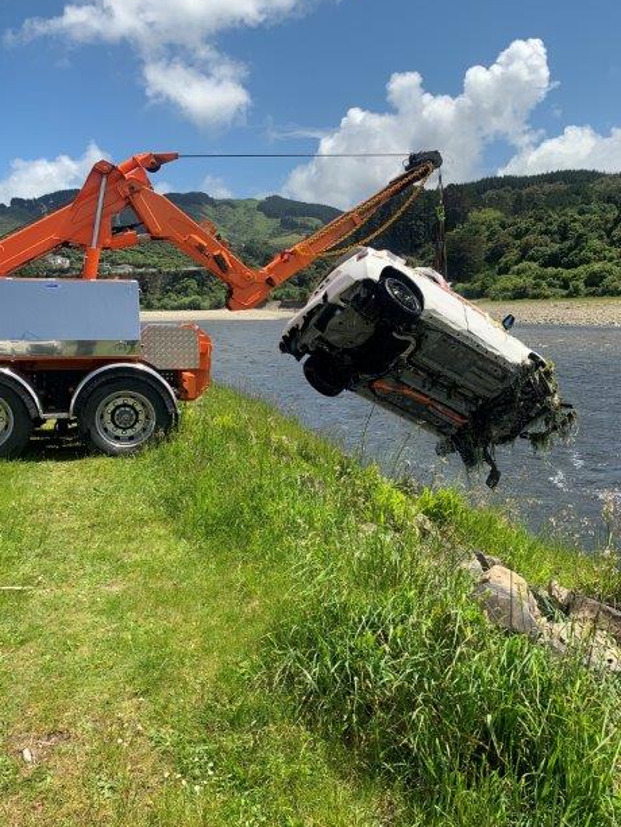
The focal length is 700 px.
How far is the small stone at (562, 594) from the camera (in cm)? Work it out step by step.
Endpoints: (546, 587), (573, 604)
Physical size ≈ 27.8 cm
Apparent size = √((573 − 546)² + (604 − 587)²) = 32 px
Distance = focal length × physical size / apparent size = 700 × 27.8 / 32 = 608.1 cm
